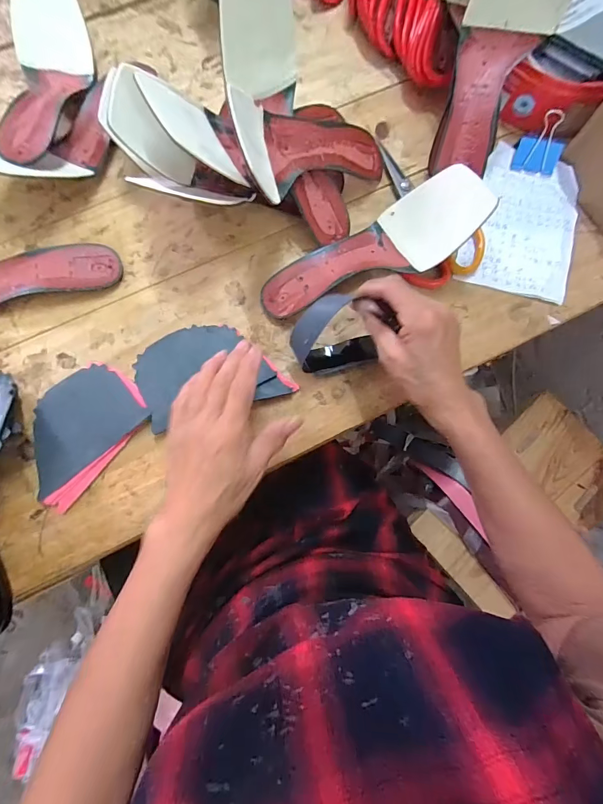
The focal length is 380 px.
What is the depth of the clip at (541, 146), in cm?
45.4
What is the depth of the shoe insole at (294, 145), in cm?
40.6
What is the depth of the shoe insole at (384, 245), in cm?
40.0
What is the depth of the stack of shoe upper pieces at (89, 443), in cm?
38.9
